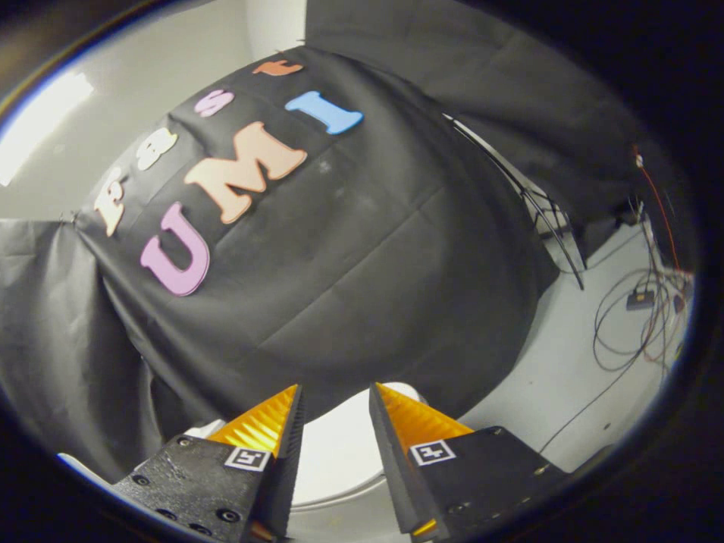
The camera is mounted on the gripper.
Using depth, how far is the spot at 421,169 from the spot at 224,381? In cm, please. 98.1 centimetres
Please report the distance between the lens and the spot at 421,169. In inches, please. 26.3 inches
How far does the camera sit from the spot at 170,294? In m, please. 0.666 metres
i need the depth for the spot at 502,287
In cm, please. 66.9 centimetres
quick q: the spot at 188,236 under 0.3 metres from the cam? No
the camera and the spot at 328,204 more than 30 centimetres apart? Yes
